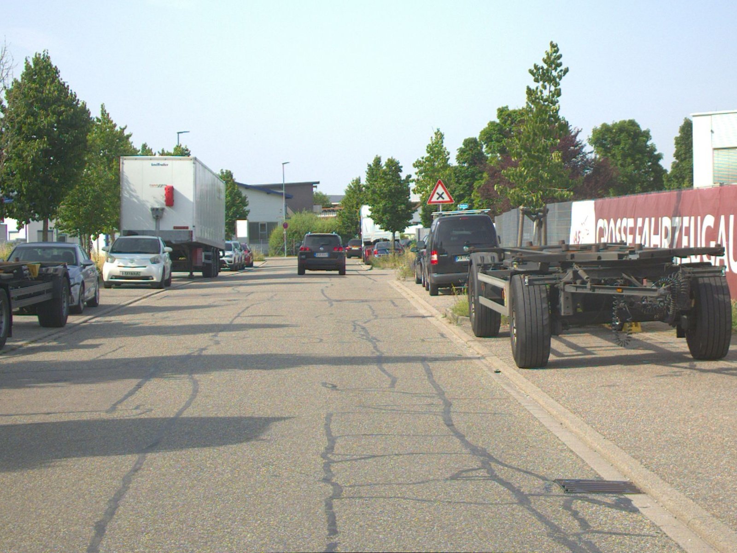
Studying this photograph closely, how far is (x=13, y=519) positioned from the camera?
887cm

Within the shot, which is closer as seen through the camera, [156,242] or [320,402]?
[320,402]

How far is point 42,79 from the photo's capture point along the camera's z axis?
148 ft

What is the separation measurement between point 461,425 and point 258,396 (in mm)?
2948

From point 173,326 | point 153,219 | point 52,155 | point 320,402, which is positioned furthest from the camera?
point 153,219

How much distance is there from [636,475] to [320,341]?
1252cm

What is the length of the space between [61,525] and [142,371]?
984 centimetres

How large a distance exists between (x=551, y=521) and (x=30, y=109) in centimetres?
3761

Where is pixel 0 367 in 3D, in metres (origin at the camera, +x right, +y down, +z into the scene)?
(-4.65, 1.14, 20.00)

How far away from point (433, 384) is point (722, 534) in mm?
8527

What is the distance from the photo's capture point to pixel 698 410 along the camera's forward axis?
43.8ft

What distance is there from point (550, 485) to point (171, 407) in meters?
5.44

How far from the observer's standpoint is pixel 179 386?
16.5m

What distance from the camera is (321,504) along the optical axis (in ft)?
30.4

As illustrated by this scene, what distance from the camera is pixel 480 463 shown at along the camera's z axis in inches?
433

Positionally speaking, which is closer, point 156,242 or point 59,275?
point 59,275

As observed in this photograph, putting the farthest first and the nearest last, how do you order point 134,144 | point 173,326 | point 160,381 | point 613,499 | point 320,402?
point 134,144
point 173,326
point 160,381
point 320,402
point 613,499

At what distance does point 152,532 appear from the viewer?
845 centimetres

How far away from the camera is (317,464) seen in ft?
35.7

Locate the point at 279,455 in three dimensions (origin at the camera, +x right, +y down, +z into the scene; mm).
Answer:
(-640, 1274, 11344)

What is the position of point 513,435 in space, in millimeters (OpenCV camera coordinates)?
(1156, 1260, 12581)

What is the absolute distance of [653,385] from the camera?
616 inches

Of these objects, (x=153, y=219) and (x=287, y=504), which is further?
(x=153, y=219)
